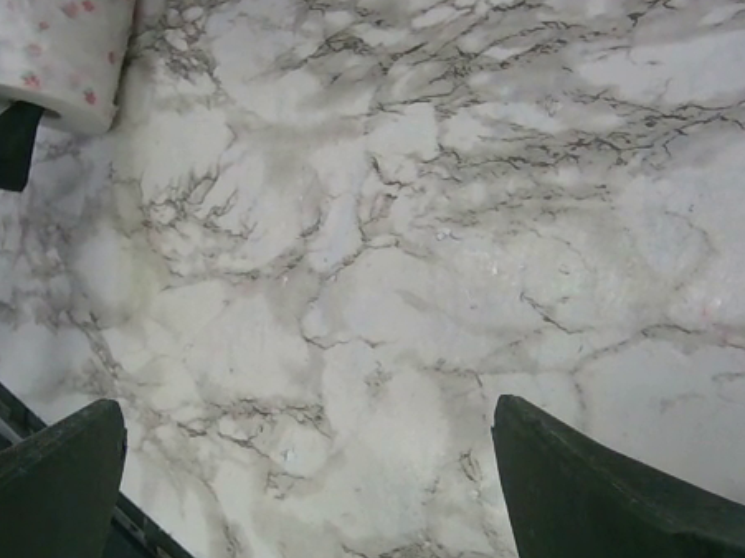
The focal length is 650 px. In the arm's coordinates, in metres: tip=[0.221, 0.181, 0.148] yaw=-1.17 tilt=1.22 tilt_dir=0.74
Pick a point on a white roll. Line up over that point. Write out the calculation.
White roll: pixel (52, 0)
Going straight down, the gripper lands at: (557, 432)
Offset right in the picture ≈ -0.310 m
Offset up in the picture ≈ 0.318 m
Picture right, in the arm's axes = (cos(yaw), sin(yaw)) = (cos(-1.17), sin(-1.17)) = (0.390, -0.921)
Picture up, in the arm's axes = (-sin(yaw), cos(yaw)) = (0.921, 0.390)
Move = offset right × picture right + offset up × picture up = -0.310 × (0.390, -0.921) + 0.318 × (0.921, 0.390) = (0.172, 0.410) m
New position = tip + move = (0.221, 0.181) + (0.172, 0.410) = (0.393, 0.591) m
Length of the move = √(0.172² + 0.410²) = 0.445 m
Lined up to begin with (within 0.02 m)? 0.445 ≥ 0.02, so no
